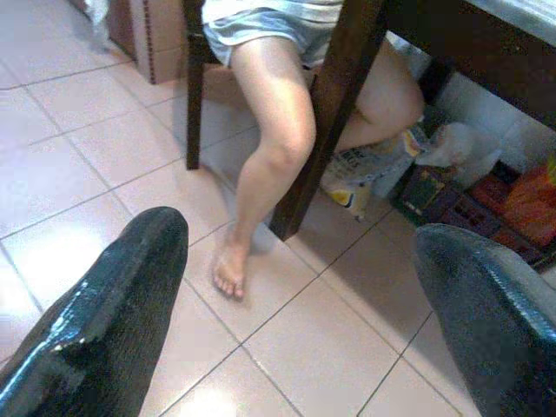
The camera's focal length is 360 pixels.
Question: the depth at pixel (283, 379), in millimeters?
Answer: The depth is 781 millimeters.

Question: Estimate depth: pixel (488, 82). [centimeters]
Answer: I'd say 45.6 centimeters.

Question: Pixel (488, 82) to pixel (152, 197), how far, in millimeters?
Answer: Around 836 millimeters, point to point.

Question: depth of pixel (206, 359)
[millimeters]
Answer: Somewhere near 773 millimeters.

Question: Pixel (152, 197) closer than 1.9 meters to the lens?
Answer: yes

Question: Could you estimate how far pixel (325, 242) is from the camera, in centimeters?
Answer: Roughly 102.3 centimeters from the viewpoint.

